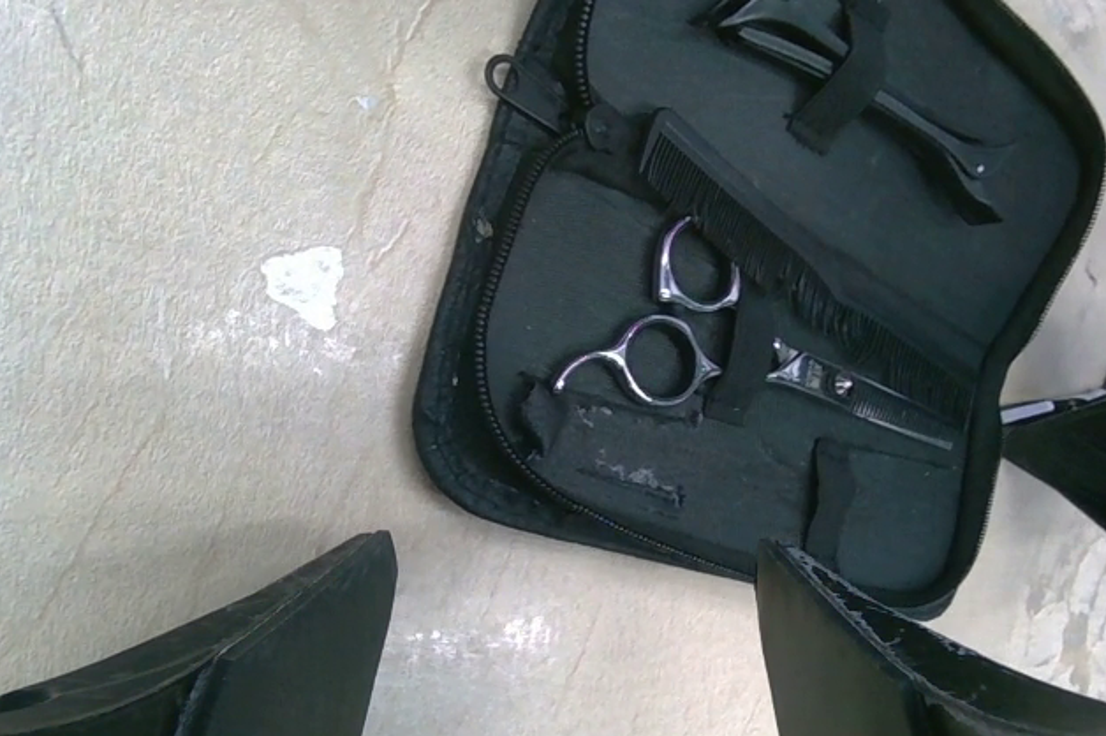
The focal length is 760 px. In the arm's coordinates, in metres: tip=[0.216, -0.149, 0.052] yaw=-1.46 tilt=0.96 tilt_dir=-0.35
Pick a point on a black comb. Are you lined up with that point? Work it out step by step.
Black comb: pixel (707, 189)
Going straight down, the gripper lands at: (497, 530)
Error right in the picture: about 0.057 m
Error up in the picture: about 0.087 m
Picture right, in the arm's axes = (cos(yaw), sin(yaw)) = (cos(-1.46), sin(-1.46)) = (0.111, -0.994)
Picture up, in the arm's axes = (-sin(yaw), cos(yaw)) = (0.994, 0.111)
Move = error right * picture right + error up * picture up = 0.057 * (0.111, -0.994) + 0.087 * (0.994, 0.111) = (0.093, -0.047) m
Goal = tip + move = (0.216, -0.149) + (0.093, -0.047) = (0.309, -0.196) m
Length of the move = sqrt(0.093^2 + (-0.047)^2) = 0.104 m
Lined up (within 0.02 m)? 0.104 >= 0.02, so no
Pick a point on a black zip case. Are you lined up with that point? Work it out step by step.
Black zip case: pixel (840, 150)
Going straight down, the gripper lands at: (497, 530)
Error right in the picture: about 0.105 m
Error up in the picture: about 0.107 m
Picture right, in the arm's axes = (cos(yaw), sin(yaw)) = (cos(-1.46), sin(-1.46)) = (0.111, -0.994)
Picture up, in the arm's axes = (-sin(yaw), cos(yaw)) = (0.994, 0.111)
Move = error right * picture right + error up * picture up = 0.105 * (0.111, -0.994) + 0.107 * (0.994, 0.111) = (0.118, -0.092) m
Goal = tip + move = (0.216, -0.149) + (0.118, -0.092) = (0.334, -0.241) m
Length of the move = sqrt(0.118^2 + (-0.092)^2) = 0.150 m
Lined up (within 0.02 m)? 0.150 >= 0.02, so no
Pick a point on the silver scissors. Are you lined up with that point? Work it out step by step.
Silver scissors: pixel (805, 374)
Going straight down, the gripper lands at: (497, 530)
Error right in the picture: about 0.101 m
Error up in the picture: about 0.040 m
Picture right, in the arm's axes = (cos(yaw), sin(yaw)) = (cos(-1.46), sin(-1.46)) = (0.111, -0.994)
Picture up, in the arm's axes = (-sin(yaw), cos(yaw)) = (0.994, 0.111)
Move = error right * picture right + error up * picture up = 0.101 * (0.111, -0.994) + 0.040 * (0.994, 0.111) = (0.051, -0.096) m
Goal = tip + move = (0.216, -0.149) + (0.051, -0.096) = (0.267, -0.245) m
Length of the move = sqrt(0.051^2 + (-0.096)^2) = 0.109 m
Lined up (within 0.02 m)? 0.109 >= 0.02, so no
